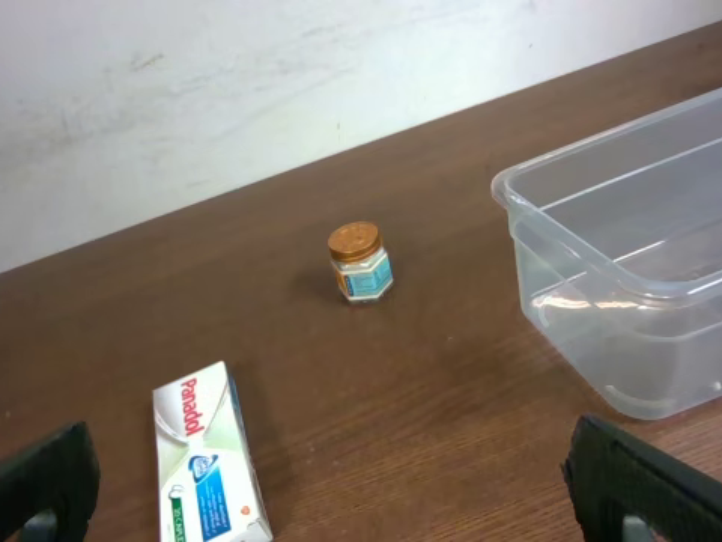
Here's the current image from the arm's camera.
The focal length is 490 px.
Q: Give me the side offset to the small white carton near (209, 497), measured from the fingertips. [cm]
A: 6.4 left
Q: Left or right of the gripper: the small gold-lidded jar?
A: right
Q: If we only count the gripper's forward direction, how far is the small gold-lidded jar from the fingertips, in cm?
A: 25.8
Q: With 6 cm more along my pointing direction, would I still be short of the small white carton?
A: yes
